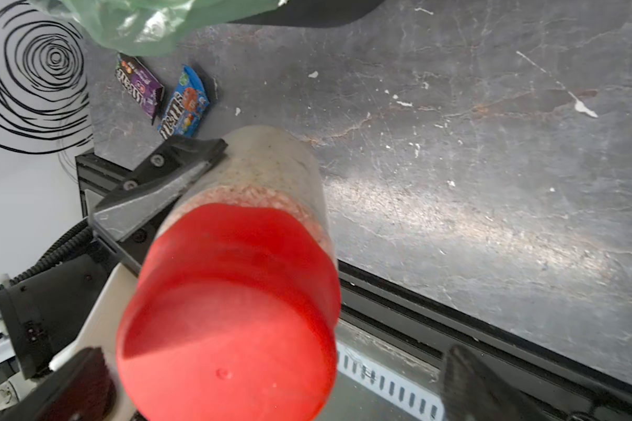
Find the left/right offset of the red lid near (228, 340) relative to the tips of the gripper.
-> 1.3 centimeters to the left
